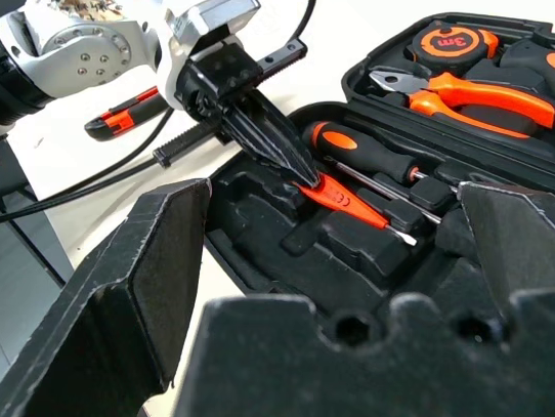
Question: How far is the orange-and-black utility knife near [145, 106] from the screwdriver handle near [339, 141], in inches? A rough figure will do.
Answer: 6 in

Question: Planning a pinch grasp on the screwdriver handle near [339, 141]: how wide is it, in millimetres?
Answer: 24 mm

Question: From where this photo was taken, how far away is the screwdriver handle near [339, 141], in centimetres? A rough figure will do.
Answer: 26 cm

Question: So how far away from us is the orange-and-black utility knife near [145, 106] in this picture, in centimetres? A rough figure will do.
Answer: 32 cm

